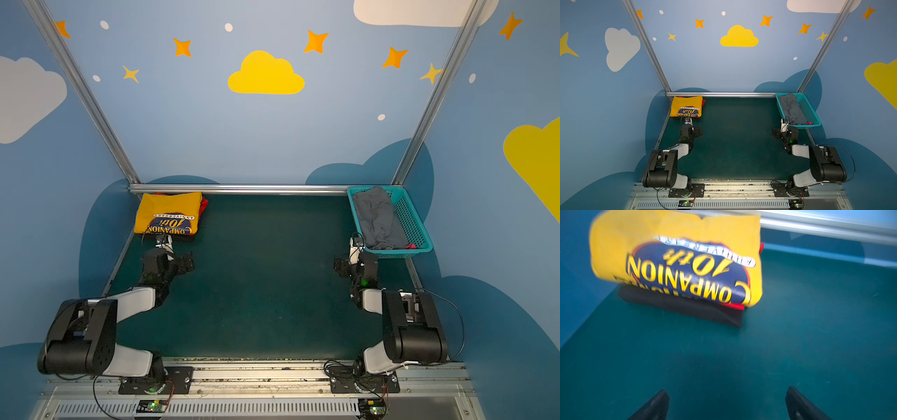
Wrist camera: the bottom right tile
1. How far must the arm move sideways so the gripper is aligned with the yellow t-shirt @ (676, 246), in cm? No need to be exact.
Left by 7 centimetres.
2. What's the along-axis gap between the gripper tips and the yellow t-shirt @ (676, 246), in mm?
~133 millimetres.
